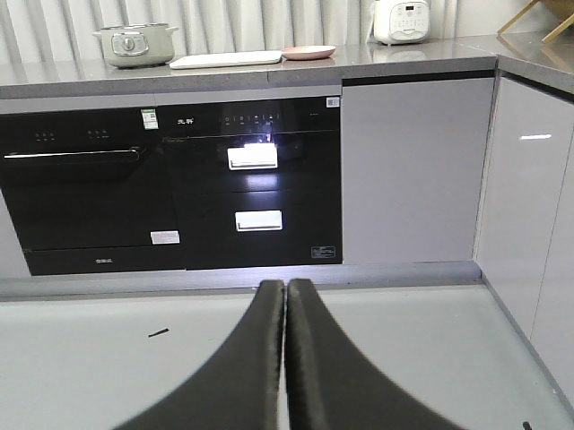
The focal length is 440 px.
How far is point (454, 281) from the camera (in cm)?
167.1
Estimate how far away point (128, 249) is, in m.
1.64
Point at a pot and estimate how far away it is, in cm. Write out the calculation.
Position in the image: (138, 45)
Edge pixels: (102, 48), (171, 42)
Apparent size = √((171 - 102)² + (48 - 42)²) = 69 px
True size ≈ 23.7 cm
Distance = focal length · true size / apparent size = 440 · 23.7 / 69 = 151.1 cm
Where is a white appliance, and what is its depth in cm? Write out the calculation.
Position in the image: (401, 21)
Edge pixels: (374, 22), (429, 22)
Apparent size = 429 - 374 = 55 px
True size ≈ 20.5 cm
Distance = focal length · true size / apparent size = 440 · 20.5 / 55 = 164.0 cm
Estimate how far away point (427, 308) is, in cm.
154.6
